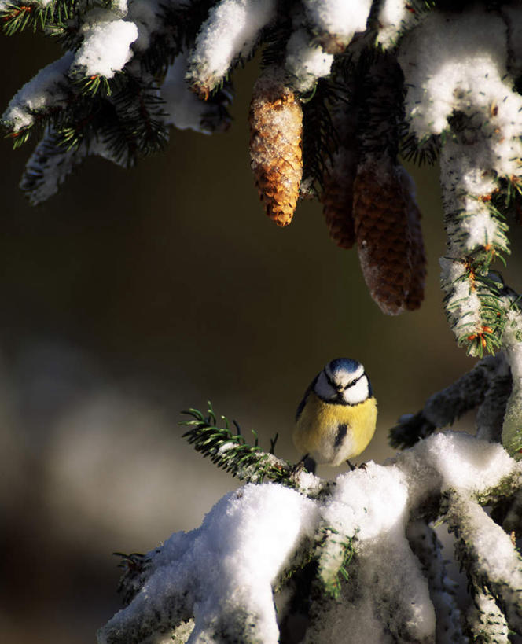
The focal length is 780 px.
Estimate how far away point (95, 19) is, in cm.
47.0
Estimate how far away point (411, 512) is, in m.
0.504
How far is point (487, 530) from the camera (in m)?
0.470
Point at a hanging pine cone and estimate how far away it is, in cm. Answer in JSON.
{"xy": [388, 237], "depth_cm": 51.3}
